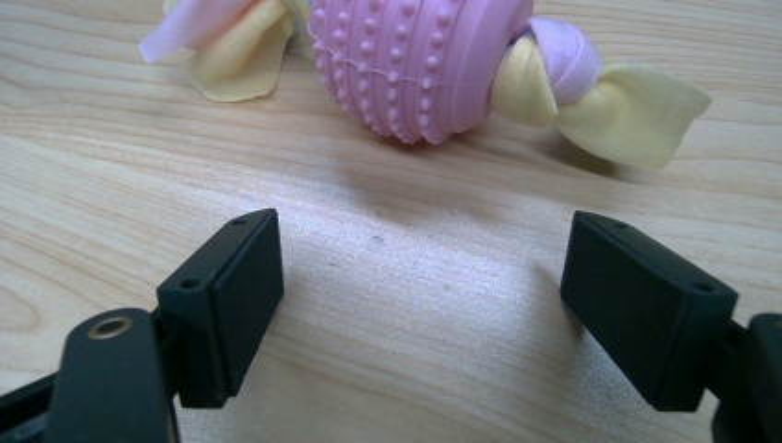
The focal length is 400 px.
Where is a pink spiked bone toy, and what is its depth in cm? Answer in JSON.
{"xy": [430, 61], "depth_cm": 8.6}
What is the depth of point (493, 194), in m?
0.116
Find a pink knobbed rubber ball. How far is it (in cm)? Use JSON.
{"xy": [408, 52], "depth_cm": 8.7}
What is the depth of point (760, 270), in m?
0.105
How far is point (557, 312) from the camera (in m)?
0.100
